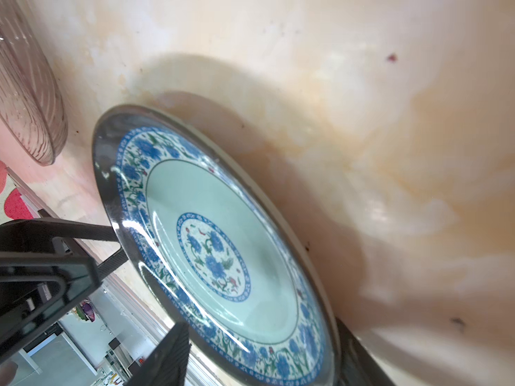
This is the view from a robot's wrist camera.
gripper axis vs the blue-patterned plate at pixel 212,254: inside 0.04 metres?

yes

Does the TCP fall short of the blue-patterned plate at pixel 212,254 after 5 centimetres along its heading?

no

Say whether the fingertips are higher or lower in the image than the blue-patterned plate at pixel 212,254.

lower

